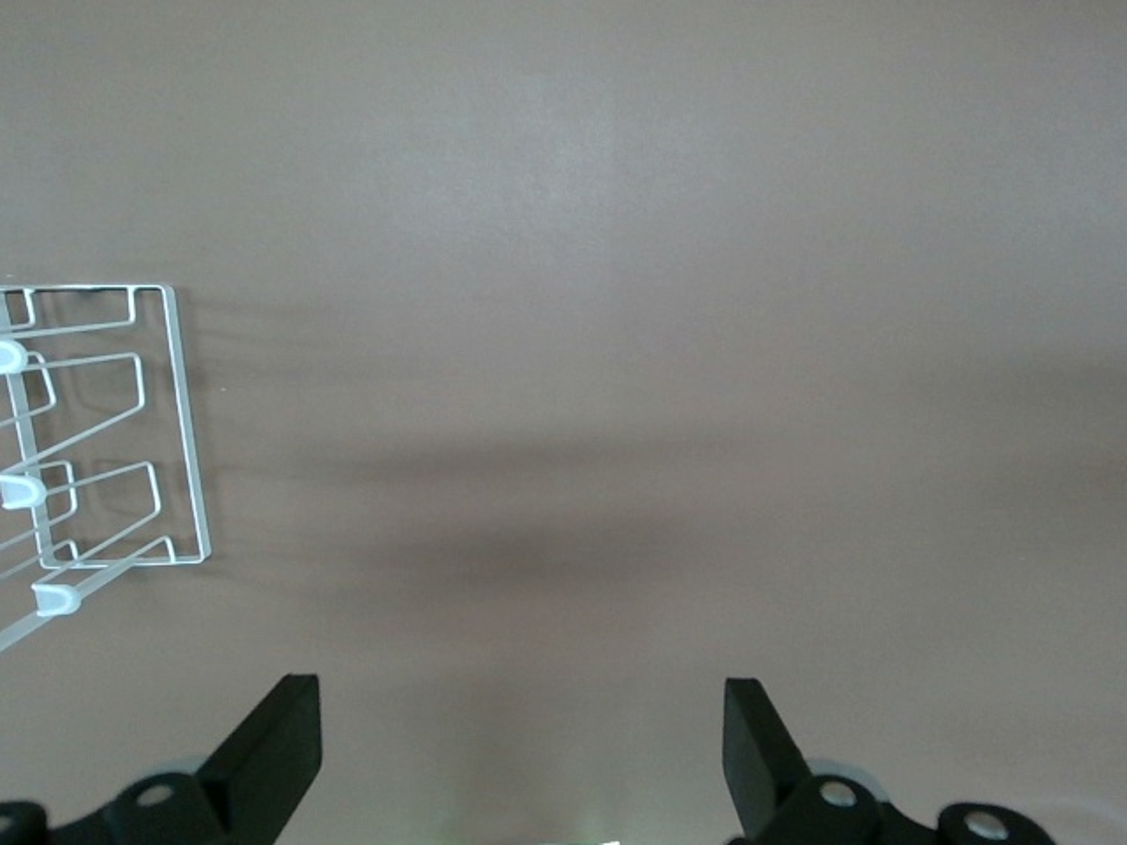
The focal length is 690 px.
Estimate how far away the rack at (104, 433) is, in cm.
54.7
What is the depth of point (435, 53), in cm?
49.4
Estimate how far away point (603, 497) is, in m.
0.570
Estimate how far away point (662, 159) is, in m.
0.514
